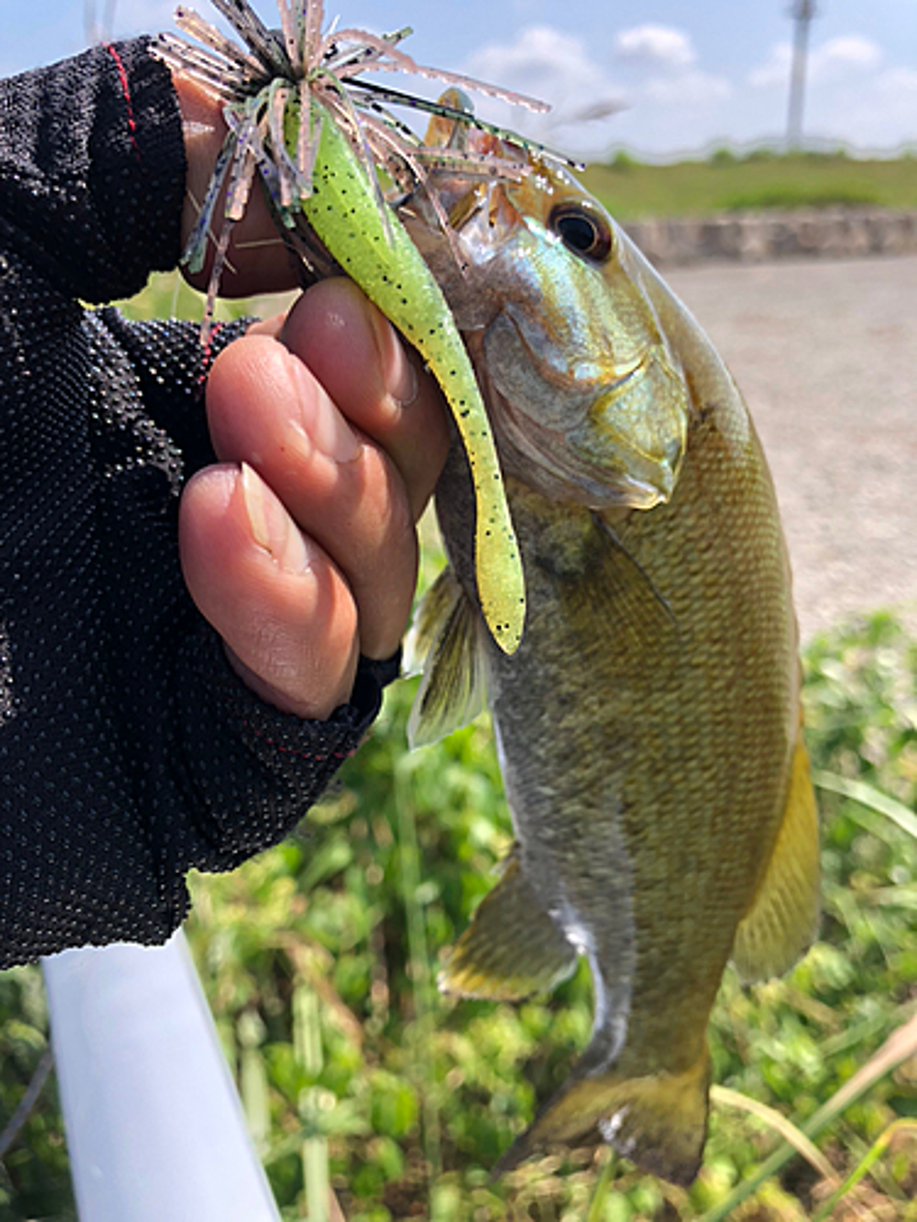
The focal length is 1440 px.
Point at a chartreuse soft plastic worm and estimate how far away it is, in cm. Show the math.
Pixel: (429, 336)
Opposite edges: (316, 101), (522, 634)
Apparent size = sqrt((522 - 316)^2 + (634 - 101)^2) = 571 px
Physical size ≈ 7.3 cm
Distance from the camera = focal length * physical size / apparent size = 1440 * 7.3 / 571 = 18.4 cm
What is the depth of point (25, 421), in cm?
20.9
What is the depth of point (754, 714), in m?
0.253
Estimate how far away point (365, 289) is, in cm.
18.5
